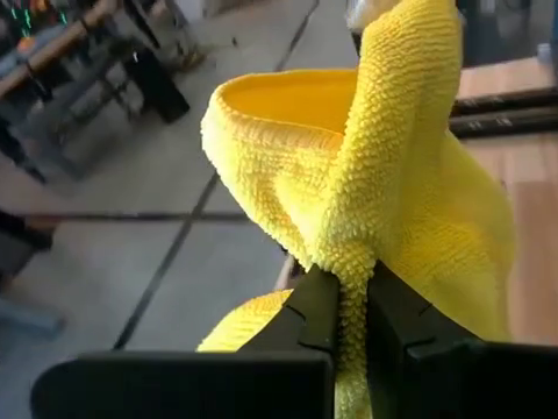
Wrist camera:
Question: What is the depth value of the surface at x=61, y=268?
A. 3.7 meters
B. 2.5 meters
Answer: B

Question: Where along the depth axis is the surface at x=292, y=33, counting from the camera?
A. 12.0 meters
B. 3.4 meters
C. 6.4 meters
Answer: B

Question: Guess how far the yellow microfiber towel at pixel x=402, y=175 is from the lens.
A. 0.1 meters
B. 0.2 meters
Answer: A

Question: Is it the case that the surface at x=27, y=241 lies farther from the camera than the surface at x=249, y=58?
A. Yes
B. No
Answer: B

Question: Can you tell if the surface at x=94, y=119 is more than 7 meters away from the camera?
A. Yes
B. No
Answer: B

Question: So how far away from us is the surface at x=5, y=65 in this picture?
A. 2.9 meters
B. 5.8 meters
C. 11.9 meters
D. 24.2 meters
Answer: A

Question: Give me the depth of the surface at x=158, y=170.
A. 3.9 meters
B. 2.8 meters
C. 2.0 meters
D. 5.6 meters
Answer: B

